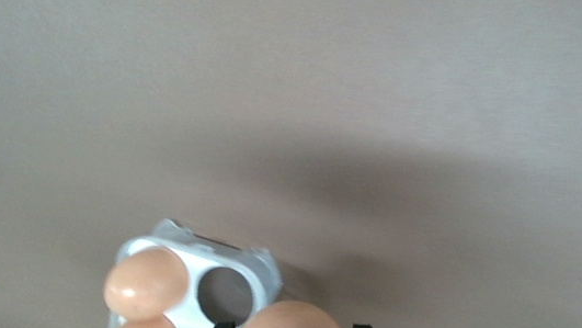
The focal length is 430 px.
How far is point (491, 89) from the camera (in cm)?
23.6
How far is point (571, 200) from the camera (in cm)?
23.5
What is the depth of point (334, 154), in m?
0.263
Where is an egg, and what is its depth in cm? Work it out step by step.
Pixel: (147, 282)
Edges: (130, 257), (161, 312)
Size in pixels = sqrt((161 - 130)^2 + (312 - 257)^2) = 63 px
Physical size: about 3.7 cm
Depth = focal length * physical size / size in pixels = 430 * 3.7 / 63 = 25.3 cm
